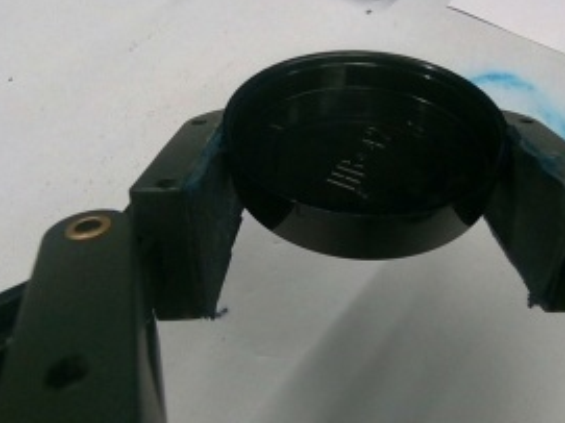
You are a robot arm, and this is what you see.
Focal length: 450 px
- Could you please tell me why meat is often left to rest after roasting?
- Resting helps the meat keep more of its juices when it is cut.
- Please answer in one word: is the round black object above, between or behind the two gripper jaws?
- Between
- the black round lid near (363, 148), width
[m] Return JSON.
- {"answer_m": 0.058}
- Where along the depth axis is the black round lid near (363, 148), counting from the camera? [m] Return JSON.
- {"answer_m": 0.114}
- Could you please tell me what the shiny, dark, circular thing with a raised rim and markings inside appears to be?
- It appears to be a black plastic lid.
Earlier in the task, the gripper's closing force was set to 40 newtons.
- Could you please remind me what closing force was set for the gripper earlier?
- The closing force was set to 40 newtons.
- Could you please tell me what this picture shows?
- A dark gripper is holding a round black lid between its jaws above a pale, slightly marked surface.
